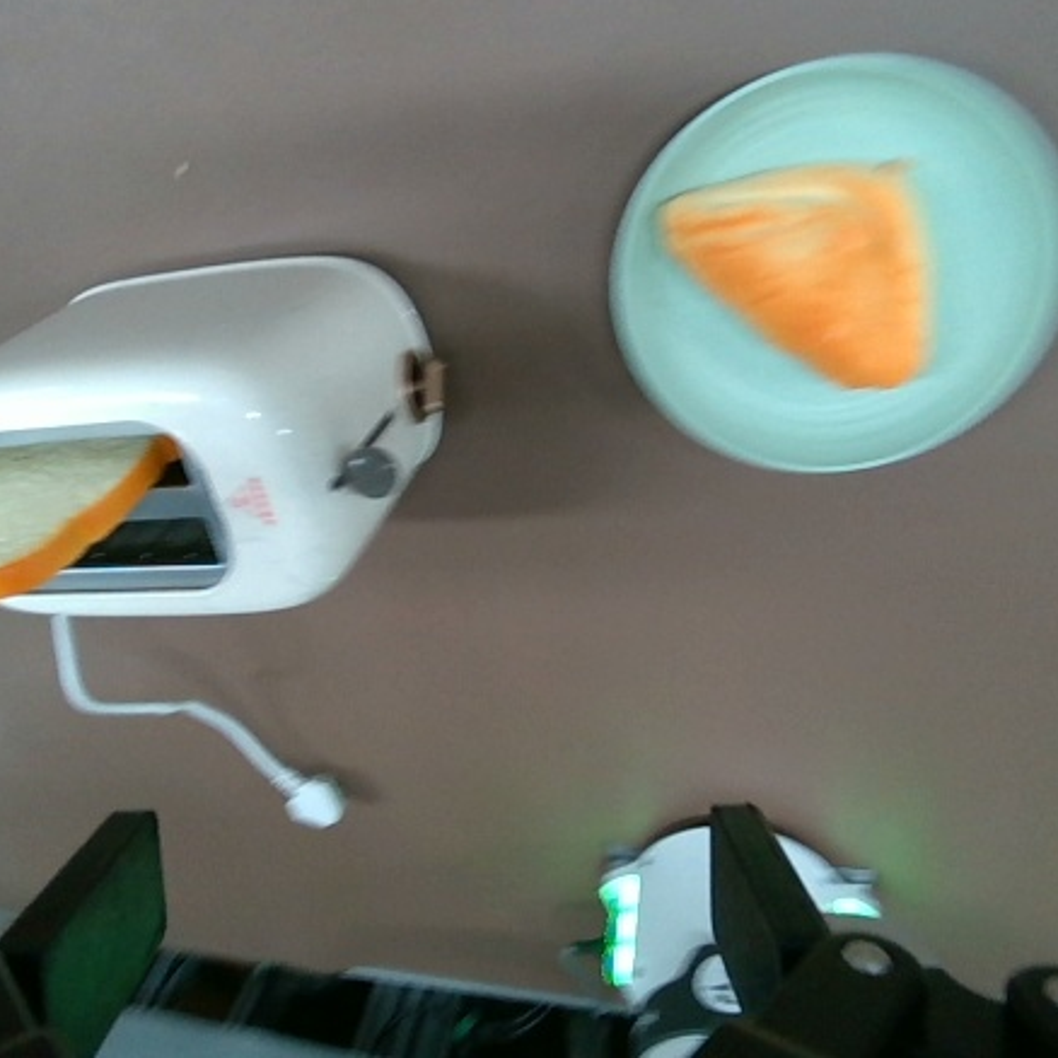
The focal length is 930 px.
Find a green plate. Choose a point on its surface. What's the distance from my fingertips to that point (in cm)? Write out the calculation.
Where the fingertips would meet: pixel (445, 800), depth ~ 15.5 cm
Green plate: pixel (1001, 206), depth ~ 41.6 cm
Forward = object depth - fingertip depth = 41.6 - 15.5 = 26.1 cm
Right of the fingertips ~ 23.4 cm
Down from the fingertips ~ -17.7 cm
Distance = sqrt(forward**2 + right**2 + down**2) = sqrt(26.1**2 + 23.4**2 + (-17.7)**2) = 39.3 cm
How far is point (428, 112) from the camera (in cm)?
46.2
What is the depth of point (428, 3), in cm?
43.8
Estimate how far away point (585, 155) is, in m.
0.455
